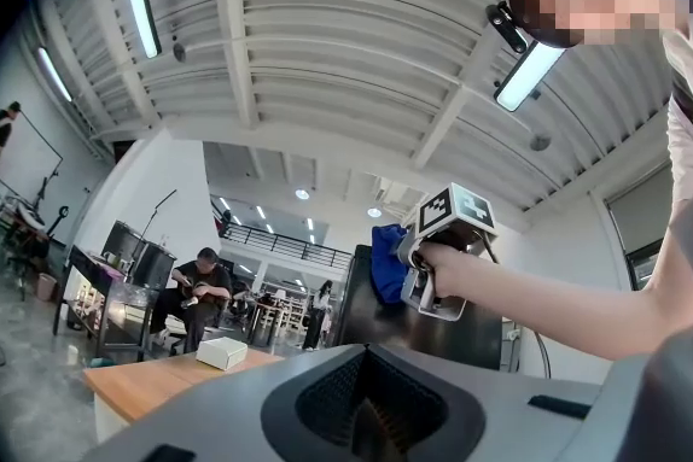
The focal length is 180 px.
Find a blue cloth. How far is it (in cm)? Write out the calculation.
Position in the image: (389, 273)
Opposite edges: (388, 226), (390, 303)
Apparent span = √((390 - 388)² + (303 - 226)²) = 77 px
True span ≈ 14.8 cm
Distance from the camera = focal length · true span / apparent span = 180 · 14.8 / 77 = 34.6 cm
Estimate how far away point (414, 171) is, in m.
1.875
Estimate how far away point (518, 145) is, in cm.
138.6
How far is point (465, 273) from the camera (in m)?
0.194
